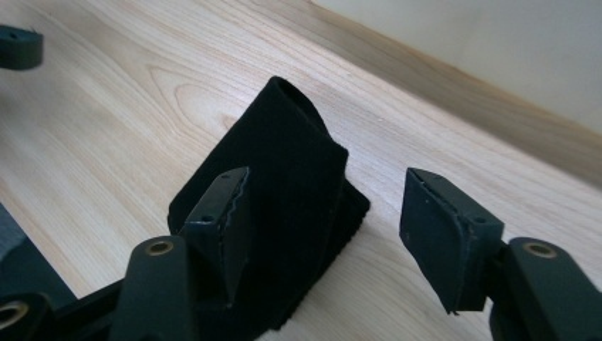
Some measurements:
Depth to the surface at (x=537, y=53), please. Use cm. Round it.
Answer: about 12 centimetres
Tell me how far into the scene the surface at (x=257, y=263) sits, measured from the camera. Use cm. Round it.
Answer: about 15 centimetres
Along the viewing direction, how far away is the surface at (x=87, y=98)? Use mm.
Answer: about 209 millimetres
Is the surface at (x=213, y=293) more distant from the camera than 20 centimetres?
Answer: no
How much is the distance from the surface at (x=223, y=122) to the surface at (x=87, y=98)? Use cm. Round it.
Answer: about 11 centimetres
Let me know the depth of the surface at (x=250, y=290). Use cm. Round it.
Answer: about 14 centimetres
